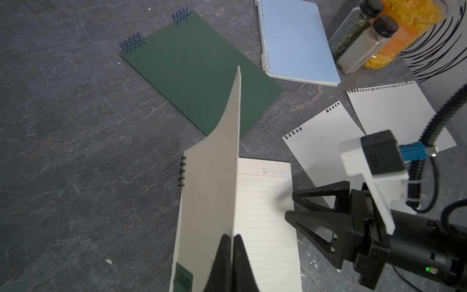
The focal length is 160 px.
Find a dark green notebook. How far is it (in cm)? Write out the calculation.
Location: (187, 60)
Edge pixels: (155, 32), (256, 122)
Size in pixels = √((256 − 155)² + (122 − 32)²) = 135 px
Physical size ≈ 26.4 cm
Depth = focal length × physical size / size in pixels = 160 × 26.4 / 135 = 31.3 cm
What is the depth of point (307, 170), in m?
0.30
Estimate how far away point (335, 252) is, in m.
0.19
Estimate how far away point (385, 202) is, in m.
0.18
